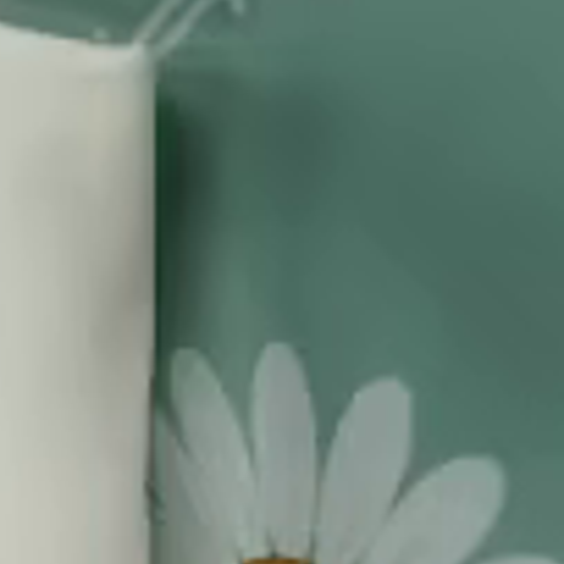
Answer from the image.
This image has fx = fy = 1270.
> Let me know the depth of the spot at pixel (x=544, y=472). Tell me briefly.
199 mm from the camera.
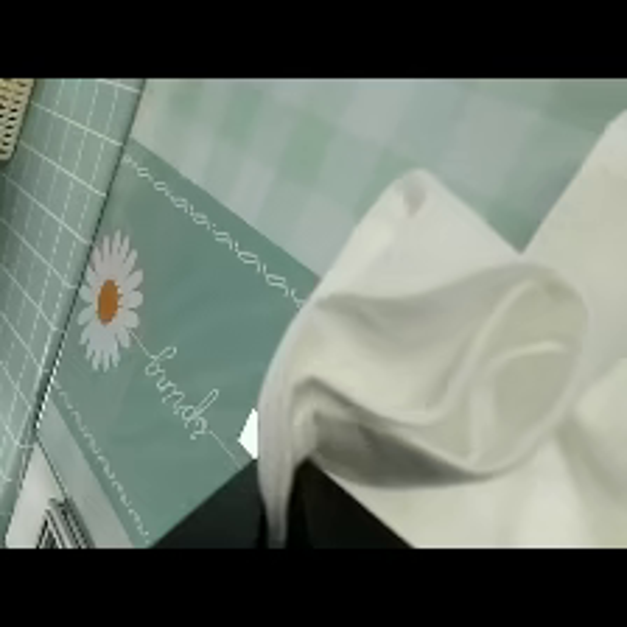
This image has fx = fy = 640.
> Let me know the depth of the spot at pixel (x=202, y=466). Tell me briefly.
457 mm from the camera.
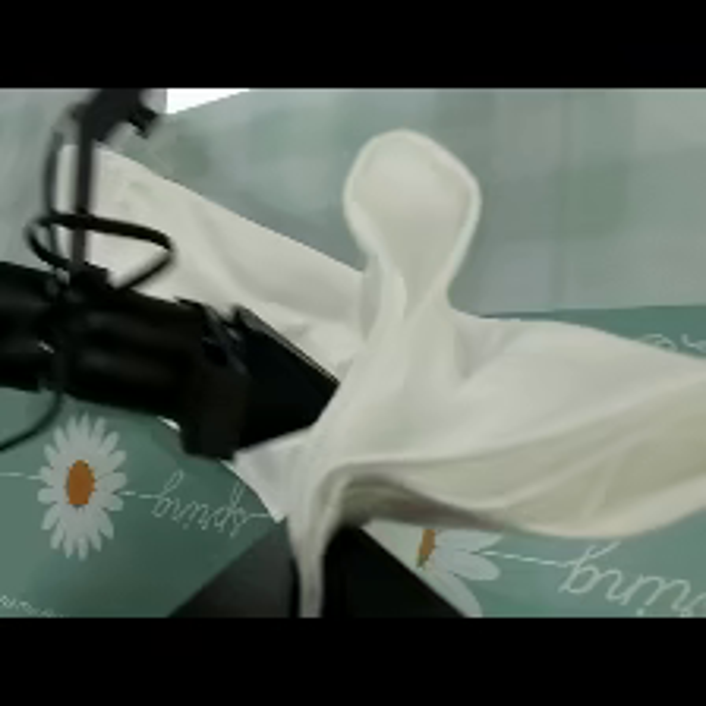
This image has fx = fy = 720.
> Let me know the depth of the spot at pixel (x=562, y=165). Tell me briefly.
396 mm from the camera.
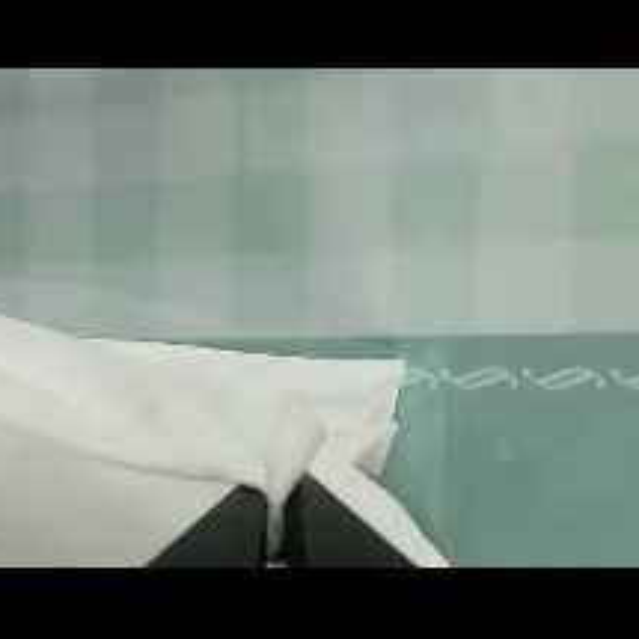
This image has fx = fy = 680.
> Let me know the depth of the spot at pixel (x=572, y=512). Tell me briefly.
309 mm from the camera.
